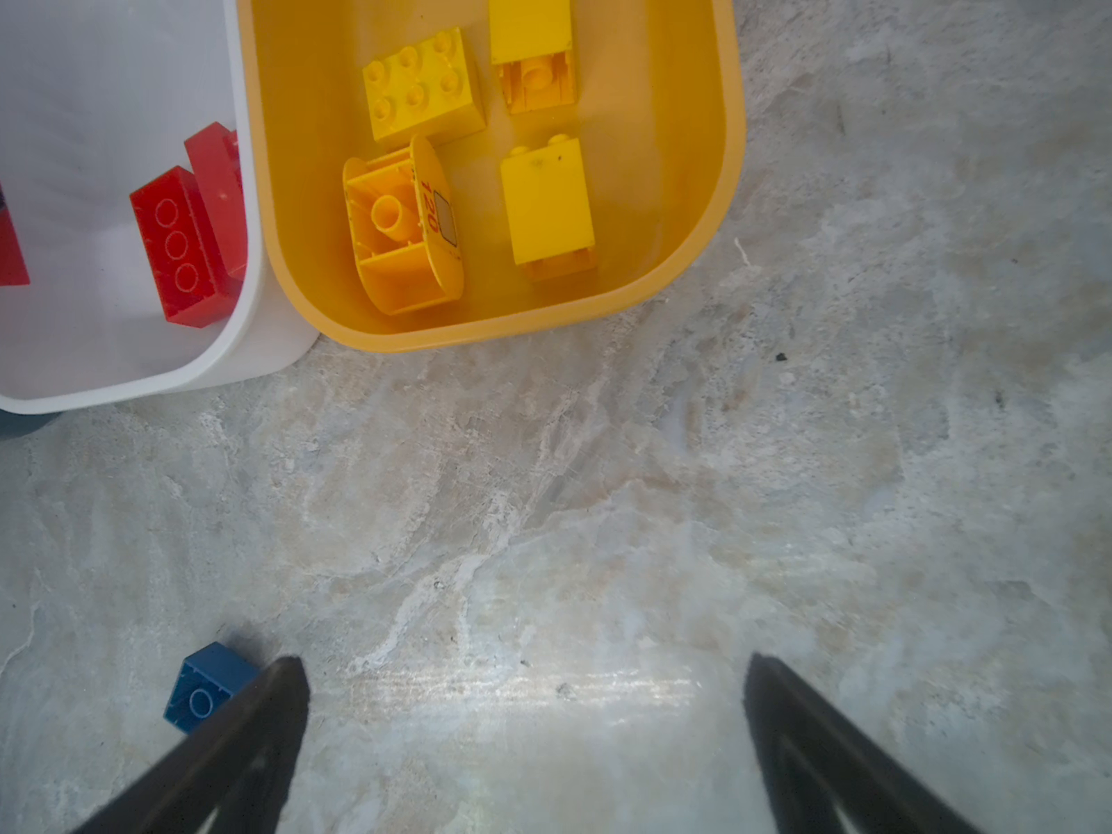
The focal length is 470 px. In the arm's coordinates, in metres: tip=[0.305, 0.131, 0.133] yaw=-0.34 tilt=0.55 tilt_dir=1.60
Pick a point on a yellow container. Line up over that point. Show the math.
Yellow container: pixel (674, 180)
Spot straight below the gripper: (581, 545)
Gap right in the image ≈ 0.042 m
Gap up in the image ≈ 0.146 m
Image right, in the arm's axes = (cos(yaw), sin(yaw)) = (cos(-0.34), sin(-0.34)) = (0.943, -0.333)
Image up, in the arm's axes = (-sin(yaw), cos(yaw)) = (0.333, 0.943)
Move = gap right × image right + gap up × image up = 0.042 × (0.943, -0.333) + 0.146 × (0.333, 0.943) = (0.088, 0.124) m
New position = tip + move = (0.305, 0.131) + (0.088, 0.124) = (0.393, 0.255) m
Length of the move = √(0.088² + 0.124²) = 0.152 m
Lined up before moving (within 0.02 m)? 0.152 ≥ 0.02, so no
